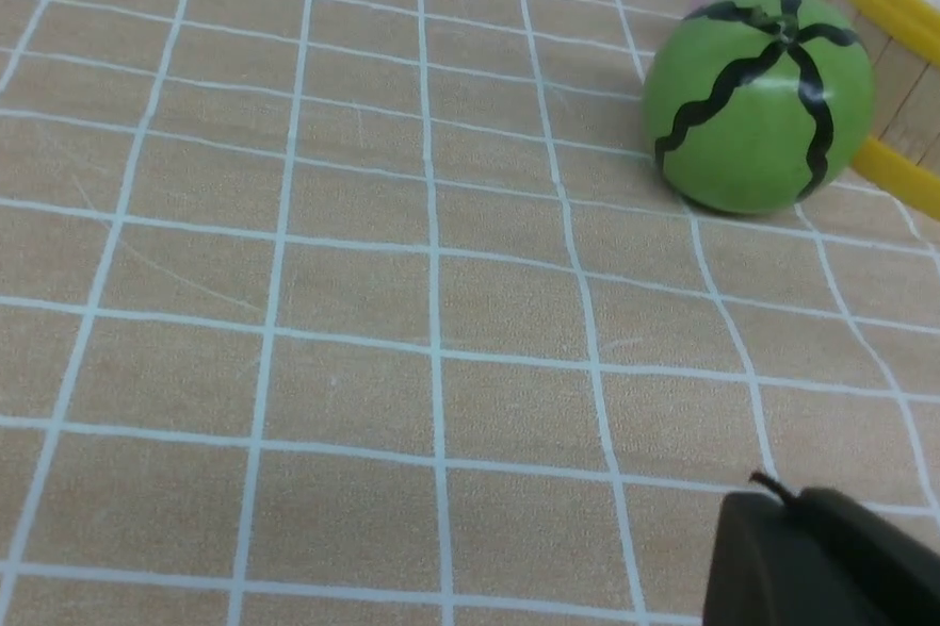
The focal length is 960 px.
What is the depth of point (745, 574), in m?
0.103
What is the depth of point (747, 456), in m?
0.271
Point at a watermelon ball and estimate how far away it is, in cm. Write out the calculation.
Pixel: (759, 85)
Edge pixels: (708, 3), (805, 196)
Apparent span = sqrt((805 - 708)**2 + (196 - 3)**2) = 216 px
True span ~ 7.2 cm
Depth = focal length * true span / apparent span = 960 * 7.2 / 216 = 32.0 cm
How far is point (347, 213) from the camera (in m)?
0.309
